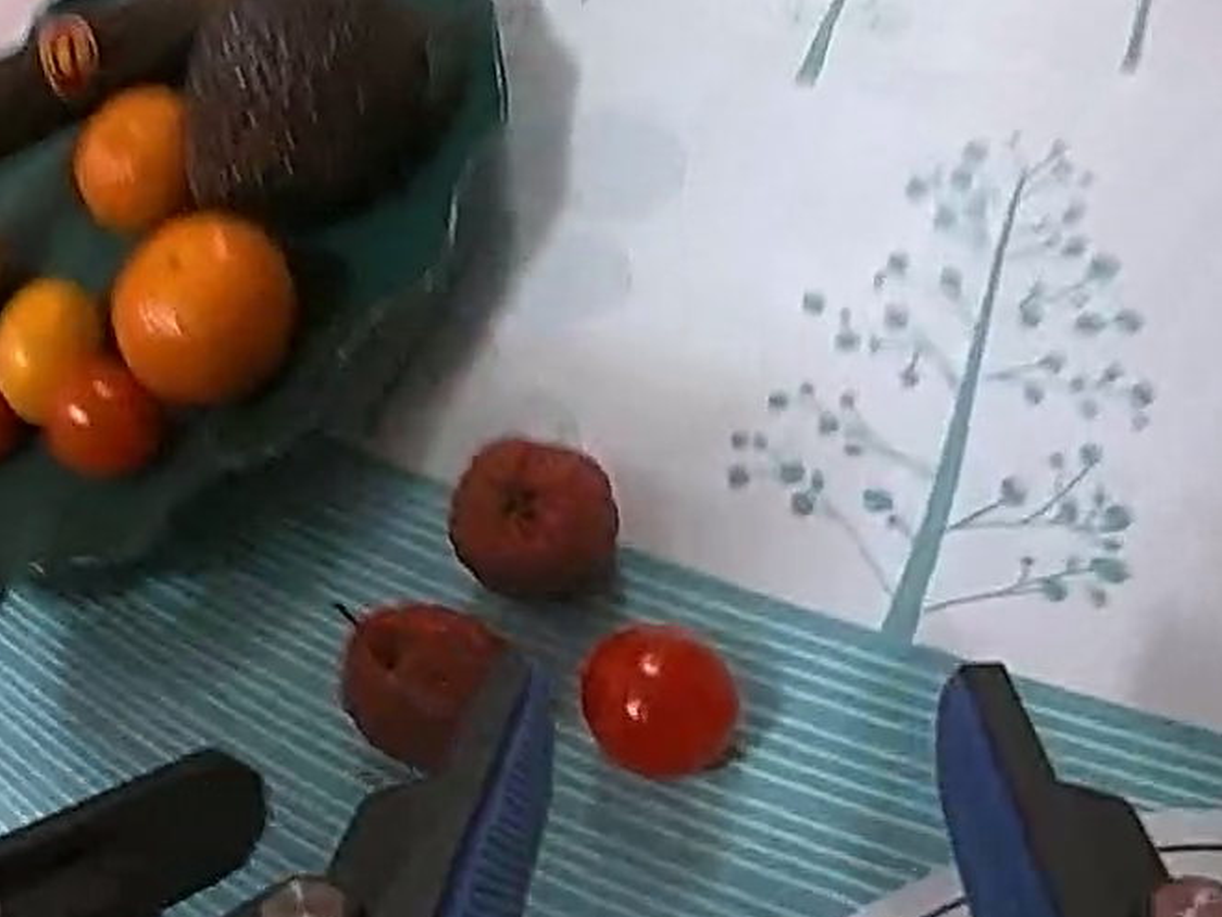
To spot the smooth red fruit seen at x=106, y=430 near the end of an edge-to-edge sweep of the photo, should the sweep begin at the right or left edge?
Right.
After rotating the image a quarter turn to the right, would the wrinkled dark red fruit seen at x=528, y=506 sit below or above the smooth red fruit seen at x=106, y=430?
Below.
